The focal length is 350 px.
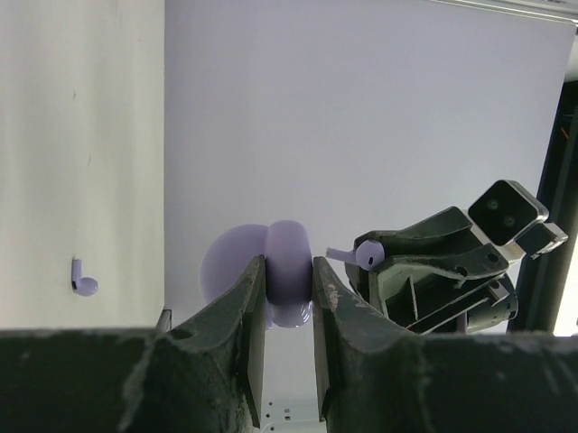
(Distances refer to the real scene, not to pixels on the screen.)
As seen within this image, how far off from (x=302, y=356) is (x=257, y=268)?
797 mm

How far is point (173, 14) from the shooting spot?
2.178ft

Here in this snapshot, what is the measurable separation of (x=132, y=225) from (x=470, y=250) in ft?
1.287

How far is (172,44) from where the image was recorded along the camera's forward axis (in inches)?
26.52

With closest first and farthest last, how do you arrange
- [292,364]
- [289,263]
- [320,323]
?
[320,323]
[289,263]
[292,364]

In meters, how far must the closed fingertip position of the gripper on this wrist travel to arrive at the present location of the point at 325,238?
0.678

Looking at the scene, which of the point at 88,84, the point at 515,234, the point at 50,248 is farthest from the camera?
the point at 88,84

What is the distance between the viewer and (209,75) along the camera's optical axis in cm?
70.0

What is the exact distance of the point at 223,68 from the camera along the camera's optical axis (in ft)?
2.300

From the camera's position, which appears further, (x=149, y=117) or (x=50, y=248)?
(x=149, y=117)

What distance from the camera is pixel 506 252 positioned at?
0.274 meters

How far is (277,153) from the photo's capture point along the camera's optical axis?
75.8 centimetres

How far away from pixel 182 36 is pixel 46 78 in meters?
0.520

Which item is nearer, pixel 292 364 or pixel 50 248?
pixel 50 248

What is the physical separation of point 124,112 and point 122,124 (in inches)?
0.68

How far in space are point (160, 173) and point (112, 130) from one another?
280mm

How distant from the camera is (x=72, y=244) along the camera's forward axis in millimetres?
276

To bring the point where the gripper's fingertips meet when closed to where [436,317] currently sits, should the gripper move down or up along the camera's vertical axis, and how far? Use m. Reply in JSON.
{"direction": "down", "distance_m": 0.053}

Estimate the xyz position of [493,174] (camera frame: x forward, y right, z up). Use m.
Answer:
(0.868, 0.494, 0.102)

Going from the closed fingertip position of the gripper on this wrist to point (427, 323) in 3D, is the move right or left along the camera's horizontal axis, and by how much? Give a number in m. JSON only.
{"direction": "right", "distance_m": 0.096}

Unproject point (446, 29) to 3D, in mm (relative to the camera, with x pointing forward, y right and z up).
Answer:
(767, 335, 411)

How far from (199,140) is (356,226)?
0.401 metres

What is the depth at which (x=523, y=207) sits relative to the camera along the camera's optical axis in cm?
26.5

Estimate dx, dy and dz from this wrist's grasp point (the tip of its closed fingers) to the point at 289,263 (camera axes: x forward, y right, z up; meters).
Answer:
(-0.009, 0.000, 0.000)

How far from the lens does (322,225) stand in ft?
2.670

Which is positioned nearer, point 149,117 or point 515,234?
point 515,234

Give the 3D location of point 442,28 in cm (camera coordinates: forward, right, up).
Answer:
(76.6, 32.6, 41.2)
